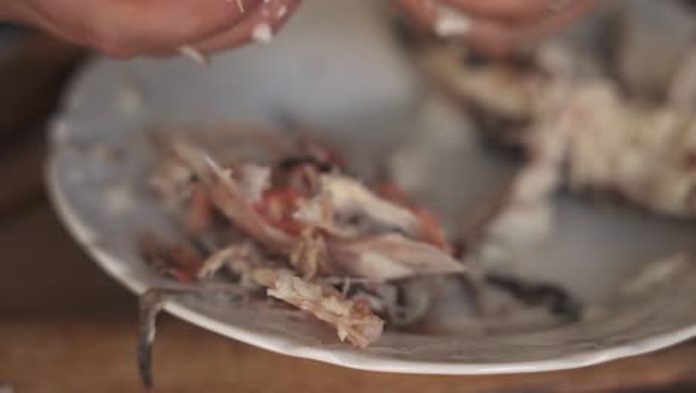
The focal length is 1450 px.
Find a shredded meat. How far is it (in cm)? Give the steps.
Location: (324, 305)
Edges: (255, 271), (379, 334)
Size in pixels = √((379 − 255)² + (334 − 271)²) = 139 px
True size ≈ 4.2 cm
Depth = focal length × true size ÷ size in pixels = 1450 × 4.2 ÷ 139 = 43.8 cm
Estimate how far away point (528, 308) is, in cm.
50.7
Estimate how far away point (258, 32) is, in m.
0.462
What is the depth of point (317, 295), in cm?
44.0
